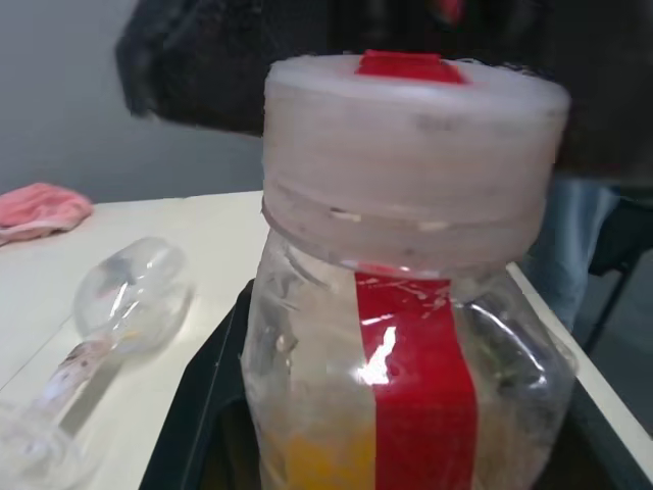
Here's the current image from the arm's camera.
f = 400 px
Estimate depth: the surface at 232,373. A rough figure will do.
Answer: ~6 cm
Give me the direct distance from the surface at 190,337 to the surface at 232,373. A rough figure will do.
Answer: ~29 cm
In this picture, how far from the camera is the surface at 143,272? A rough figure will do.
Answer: ~31 cm
